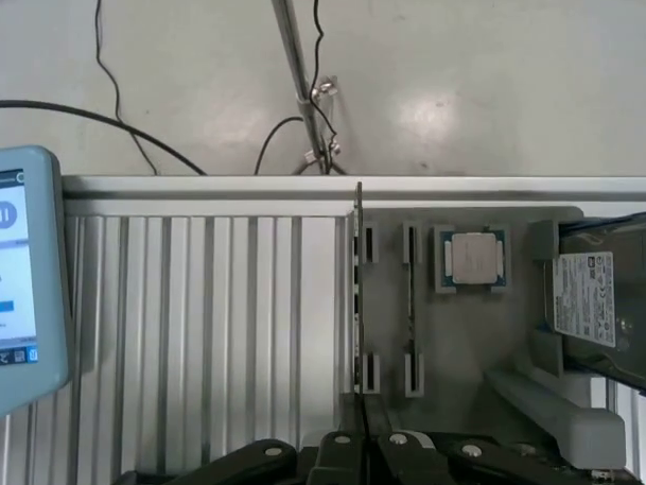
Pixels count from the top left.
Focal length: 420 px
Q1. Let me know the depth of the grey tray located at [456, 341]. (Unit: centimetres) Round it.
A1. ~36 centimetres

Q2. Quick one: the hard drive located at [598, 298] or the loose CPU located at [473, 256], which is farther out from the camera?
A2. the loose CPU

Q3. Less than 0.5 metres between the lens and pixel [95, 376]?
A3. yes

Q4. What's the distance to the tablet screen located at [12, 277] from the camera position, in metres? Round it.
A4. ~0.35 metres

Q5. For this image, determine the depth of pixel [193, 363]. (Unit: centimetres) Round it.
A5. ~38 centimetres

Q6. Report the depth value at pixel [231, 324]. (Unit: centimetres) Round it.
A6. ~38 centimetres

